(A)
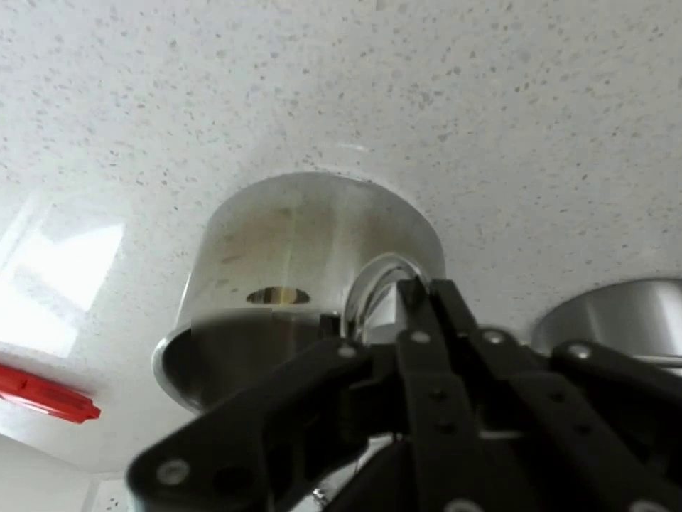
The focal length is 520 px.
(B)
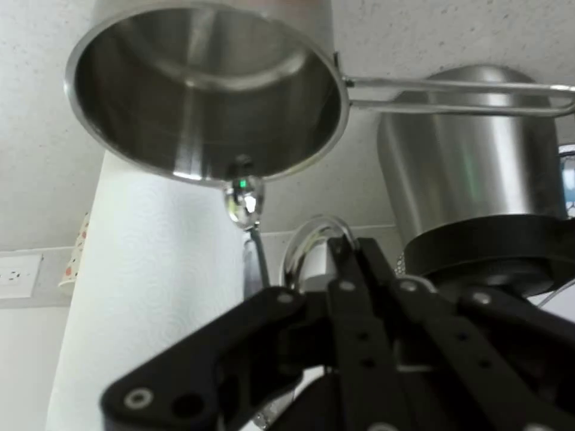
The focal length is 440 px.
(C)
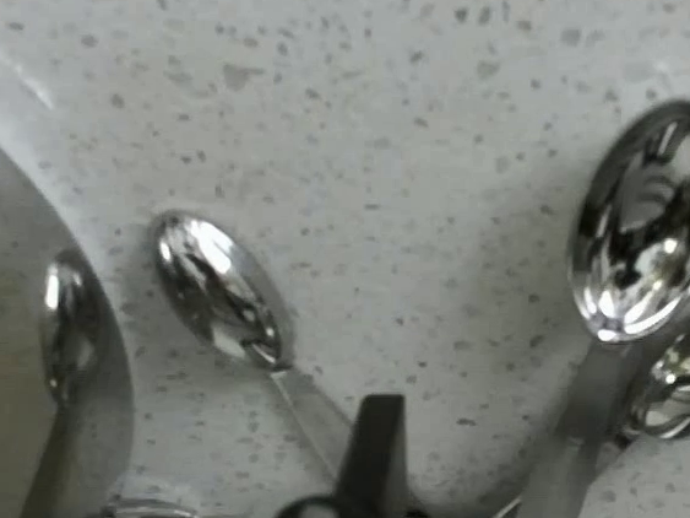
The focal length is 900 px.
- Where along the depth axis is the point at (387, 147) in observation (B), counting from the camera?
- 416mm
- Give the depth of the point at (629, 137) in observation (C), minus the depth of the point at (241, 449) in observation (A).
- 72mm
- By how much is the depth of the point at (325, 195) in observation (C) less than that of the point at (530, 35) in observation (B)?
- 170mm
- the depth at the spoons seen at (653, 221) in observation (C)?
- 166mm
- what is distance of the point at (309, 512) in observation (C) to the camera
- 114mm
